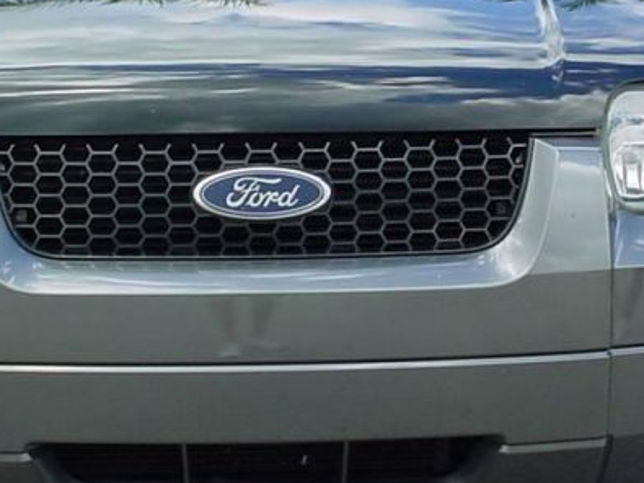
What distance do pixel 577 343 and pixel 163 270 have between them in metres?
0.66

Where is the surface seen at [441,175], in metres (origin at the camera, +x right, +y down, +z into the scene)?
(0.19, -0.11, 2.23)

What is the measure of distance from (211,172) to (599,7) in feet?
2.61

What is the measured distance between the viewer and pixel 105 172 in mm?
2193

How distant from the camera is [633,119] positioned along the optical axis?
2319 mm

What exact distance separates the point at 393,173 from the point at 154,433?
0.56 metres

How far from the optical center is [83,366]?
2.12 metres

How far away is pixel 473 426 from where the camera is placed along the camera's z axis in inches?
86.0

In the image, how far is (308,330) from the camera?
6.97 feet

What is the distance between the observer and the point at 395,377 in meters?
2.15

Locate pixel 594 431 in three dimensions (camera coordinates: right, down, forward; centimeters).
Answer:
(44, 30, 224)

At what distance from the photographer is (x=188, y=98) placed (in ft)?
7.11

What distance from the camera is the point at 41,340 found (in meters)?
2.12

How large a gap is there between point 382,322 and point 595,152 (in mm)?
457

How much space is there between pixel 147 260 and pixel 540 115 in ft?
2.21

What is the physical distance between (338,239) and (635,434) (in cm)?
58

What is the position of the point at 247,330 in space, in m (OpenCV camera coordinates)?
(-0.12, 0.14, 2.12)

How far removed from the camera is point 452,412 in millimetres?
2170
